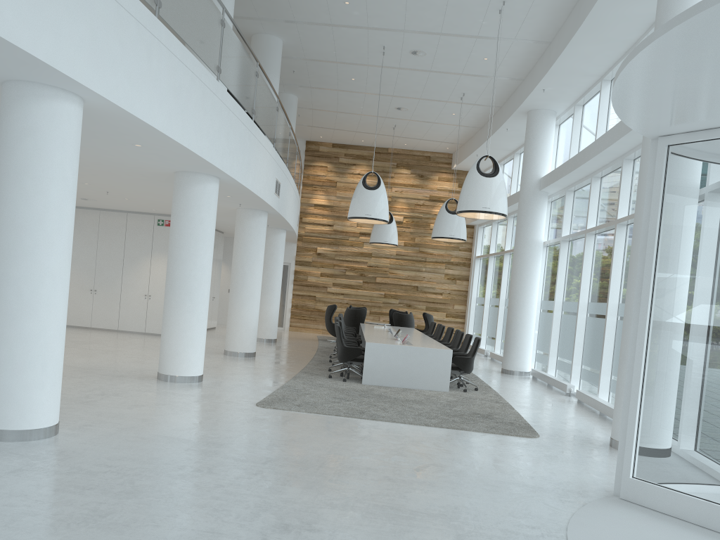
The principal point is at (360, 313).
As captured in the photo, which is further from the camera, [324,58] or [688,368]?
[324,58]

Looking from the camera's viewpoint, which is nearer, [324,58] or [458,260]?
[324,58]

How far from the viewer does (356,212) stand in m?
12.8

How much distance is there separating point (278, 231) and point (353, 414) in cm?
972

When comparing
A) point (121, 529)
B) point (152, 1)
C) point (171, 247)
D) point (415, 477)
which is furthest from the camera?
point (171, 247)

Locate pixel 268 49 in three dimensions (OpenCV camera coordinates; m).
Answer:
(-1.88, -5.43, 12.85)

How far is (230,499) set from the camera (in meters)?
4.49

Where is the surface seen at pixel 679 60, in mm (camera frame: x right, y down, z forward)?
(1911, -1509, 3728)

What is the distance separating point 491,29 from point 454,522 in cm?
1008

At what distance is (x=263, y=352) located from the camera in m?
14.3

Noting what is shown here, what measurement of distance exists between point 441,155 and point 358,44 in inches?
363

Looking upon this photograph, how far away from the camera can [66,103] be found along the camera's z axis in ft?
18.0

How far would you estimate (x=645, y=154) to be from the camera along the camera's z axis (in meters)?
7.36

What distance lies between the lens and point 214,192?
9.32 meters

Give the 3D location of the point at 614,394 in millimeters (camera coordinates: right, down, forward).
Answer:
(4204, 1350, 10314)

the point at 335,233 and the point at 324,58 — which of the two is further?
the point at 335,233

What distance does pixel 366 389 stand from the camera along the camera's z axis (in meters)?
10.2

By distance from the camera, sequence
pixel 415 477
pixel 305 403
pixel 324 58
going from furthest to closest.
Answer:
pixel 324 58 > pixel 305 403 > pixel 415 477

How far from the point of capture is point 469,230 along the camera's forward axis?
71.4ft

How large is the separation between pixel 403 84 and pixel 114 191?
286 inches

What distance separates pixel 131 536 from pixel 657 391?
13.8 feet

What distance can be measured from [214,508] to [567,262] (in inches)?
439

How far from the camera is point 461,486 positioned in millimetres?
5347
